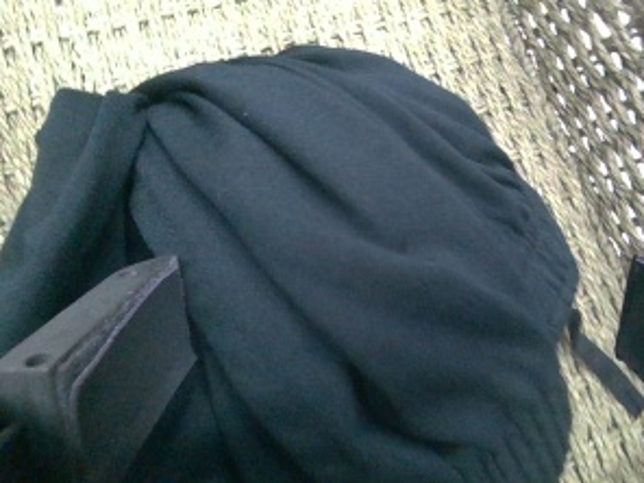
The distance between the camera and the spot at (338, 262) comes out to 117 mm.
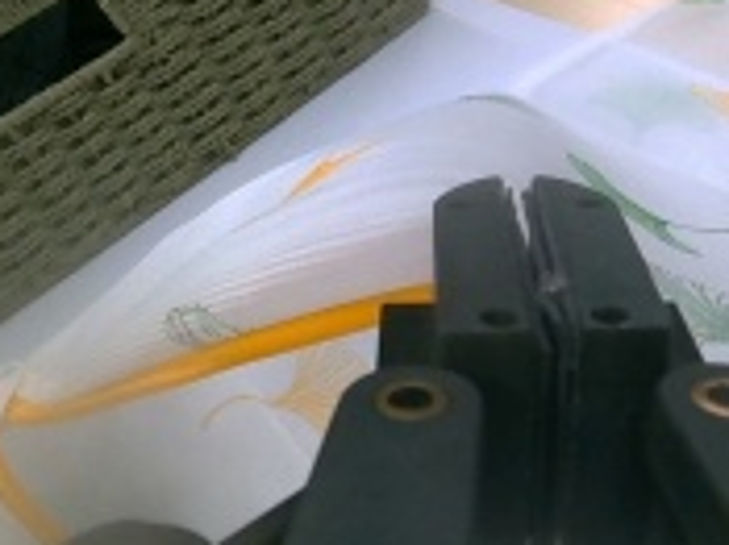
The distance between the camera and the spot at (268, 418) comes out to 295 mm.
